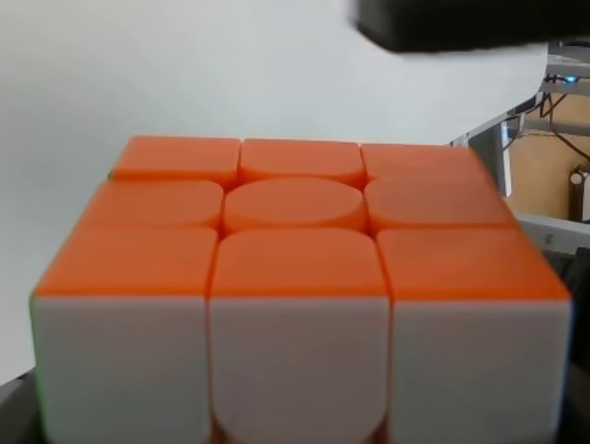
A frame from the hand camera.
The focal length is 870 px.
Query: What's the camera's distance to the cube seen at (x=300, y=341)? No need to be exact. Don't use digits.
Result: Eighty-five millimetres
Query: Which one is closer to the lens, the spot at pixel (x=382, y=411) or the spot at pixel (x=26, y=40), in this image?
Result: The spot at pixel (x=382, y=411)
Query: Which one is closer to the lens, the spot at pixel (x=257, y=324) or the spot at pixel (x=9, y=12), in this image?
Result: The spot at pixel (x=257, y=324)
Query: At what distance from the camera does the spot at pixel (x=280, y=322) appear? No need to be exact. Don't use digits.
Result: Eighty-four millimetres
